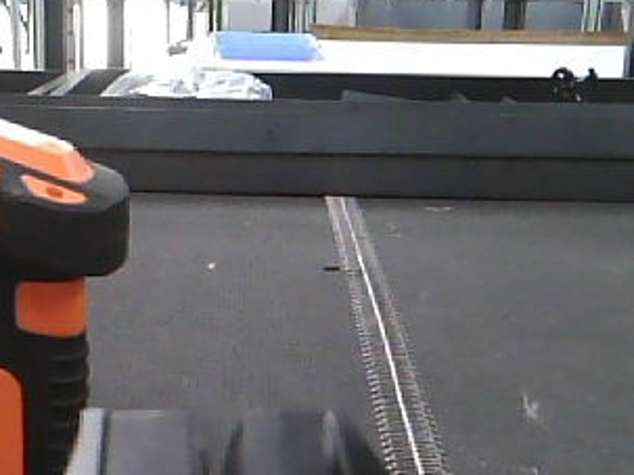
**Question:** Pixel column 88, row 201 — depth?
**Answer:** Approximately 337 mm.

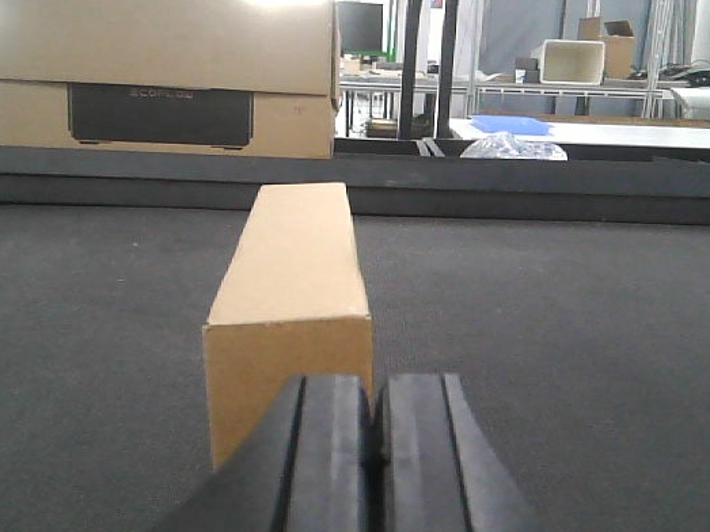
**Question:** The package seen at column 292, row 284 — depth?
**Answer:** Approximately 240 mm.

